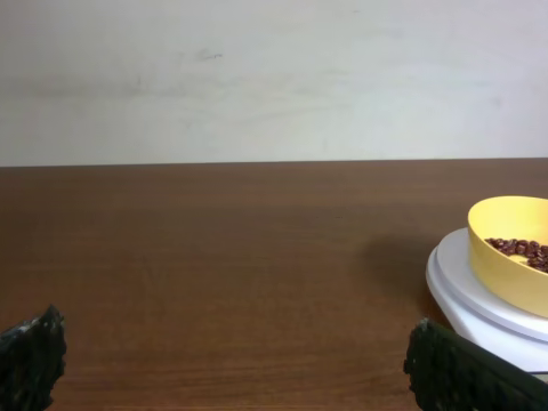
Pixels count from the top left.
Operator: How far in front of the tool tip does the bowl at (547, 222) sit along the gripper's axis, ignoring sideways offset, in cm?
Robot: 21.4
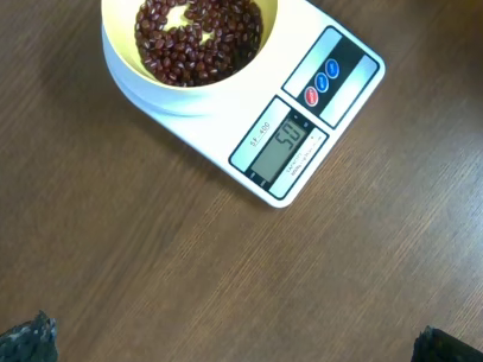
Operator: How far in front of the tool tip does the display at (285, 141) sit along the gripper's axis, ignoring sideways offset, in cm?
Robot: 23.4
